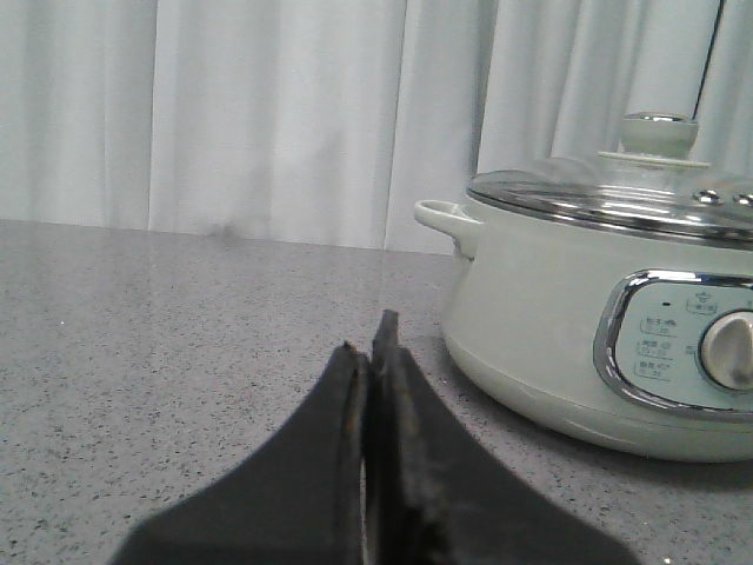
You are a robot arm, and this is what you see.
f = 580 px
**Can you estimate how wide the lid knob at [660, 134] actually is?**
2.6 cm.

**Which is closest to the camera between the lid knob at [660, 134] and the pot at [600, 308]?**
The pot.

